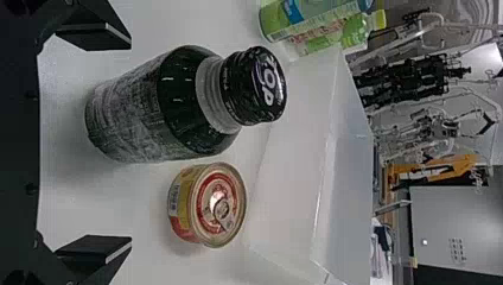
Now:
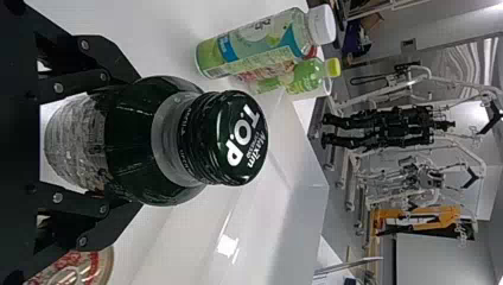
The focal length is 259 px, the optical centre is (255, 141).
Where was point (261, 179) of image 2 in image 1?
[315, 134]
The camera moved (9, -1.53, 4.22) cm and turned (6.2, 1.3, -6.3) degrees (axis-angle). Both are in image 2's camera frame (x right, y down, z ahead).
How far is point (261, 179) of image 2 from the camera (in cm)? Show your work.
Same point in image 1: (315, 134)
Lens distortion: small
With the camera's turn undone = (315, 134) rotated by (-6.2, -1.3, 6.3) degrees = (308, 168)
Disparity in x = 308 - 261 = 47 px
Pixels from centre = 308 - 255 = 53 px
Depth = (focal length · move right - pixels from centre · move ahead) / disparity = (259 · 9 - 53 · 4.22) / 47 = (2331 - 223.66) / 47 = 2107.34 / 47 = 44.8 cm
